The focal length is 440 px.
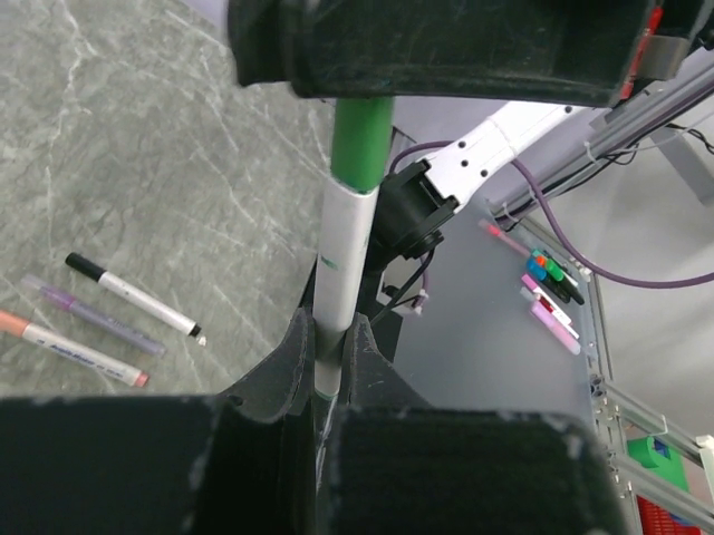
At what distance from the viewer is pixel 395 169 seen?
2.247 feet

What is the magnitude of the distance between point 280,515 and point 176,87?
0.56m

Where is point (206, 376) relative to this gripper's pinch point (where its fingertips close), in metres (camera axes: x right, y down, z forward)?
(-0.125, 0.076, 0.234)

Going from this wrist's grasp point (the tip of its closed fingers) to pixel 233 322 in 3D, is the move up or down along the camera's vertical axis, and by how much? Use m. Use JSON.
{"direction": "down", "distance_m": 0.033}

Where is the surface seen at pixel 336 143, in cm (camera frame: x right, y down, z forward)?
(-0.4, -2.6, 8.9)

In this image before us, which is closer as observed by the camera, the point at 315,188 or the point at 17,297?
the point at 17,297

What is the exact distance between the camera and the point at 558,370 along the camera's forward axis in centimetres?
67.4

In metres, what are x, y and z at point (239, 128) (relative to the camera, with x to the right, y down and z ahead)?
(-0.144, -0.176, 0.541)

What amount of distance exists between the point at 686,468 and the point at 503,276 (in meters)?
0.47

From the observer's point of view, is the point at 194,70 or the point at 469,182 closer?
the point at 469,182

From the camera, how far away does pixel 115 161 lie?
429 mm

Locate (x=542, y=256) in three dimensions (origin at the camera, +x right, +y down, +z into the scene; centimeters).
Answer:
(33.4, -2.4, 77.7)

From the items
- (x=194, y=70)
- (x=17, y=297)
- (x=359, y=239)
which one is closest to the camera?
(x=359, y=239)

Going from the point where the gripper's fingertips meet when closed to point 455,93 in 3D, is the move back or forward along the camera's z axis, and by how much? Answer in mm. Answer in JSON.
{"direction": "back", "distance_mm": 74}

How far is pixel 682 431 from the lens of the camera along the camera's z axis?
758 mm

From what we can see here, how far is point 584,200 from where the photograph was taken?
867mm

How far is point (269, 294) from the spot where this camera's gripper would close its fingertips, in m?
0.32

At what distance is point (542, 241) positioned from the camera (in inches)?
32.89

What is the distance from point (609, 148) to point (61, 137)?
691mm

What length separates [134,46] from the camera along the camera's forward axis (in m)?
0.51

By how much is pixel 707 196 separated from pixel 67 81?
0.84 m

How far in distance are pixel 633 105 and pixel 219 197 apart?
0.58m

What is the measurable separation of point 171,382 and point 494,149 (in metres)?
0.36

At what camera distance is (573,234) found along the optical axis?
0.93m

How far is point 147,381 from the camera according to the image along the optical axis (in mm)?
356

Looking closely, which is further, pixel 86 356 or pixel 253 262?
pixel 253 262

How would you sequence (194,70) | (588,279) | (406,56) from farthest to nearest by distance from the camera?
(588,279) > (194,70) > (406,56)
